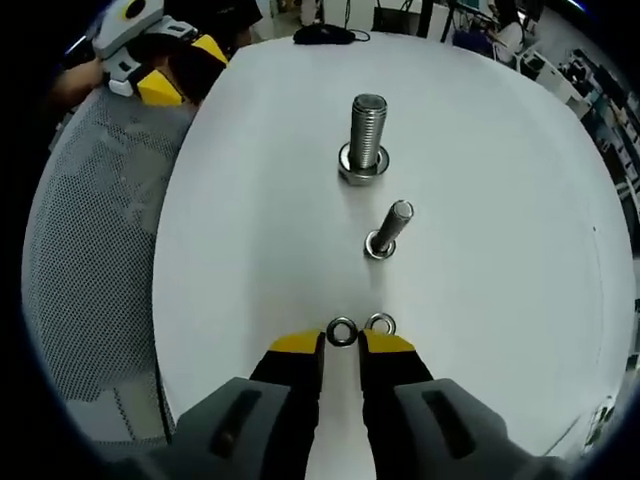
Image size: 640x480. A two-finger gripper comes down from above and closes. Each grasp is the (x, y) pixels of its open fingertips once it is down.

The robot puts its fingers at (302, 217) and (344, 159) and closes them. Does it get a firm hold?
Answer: No

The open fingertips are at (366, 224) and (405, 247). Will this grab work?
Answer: Yes

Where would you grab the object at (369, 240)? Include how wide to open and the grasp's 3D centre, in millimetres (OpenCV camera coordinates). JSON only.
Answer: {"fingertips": [[362, 217], [411, 251]], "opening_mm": 33, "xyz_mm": [30, -3, 112]}

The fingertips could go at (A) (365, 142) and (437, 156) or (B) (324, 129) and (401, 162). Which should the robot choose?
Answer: B

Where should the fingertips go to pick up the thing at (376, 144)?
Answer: [[329, 129], [403, 149]]

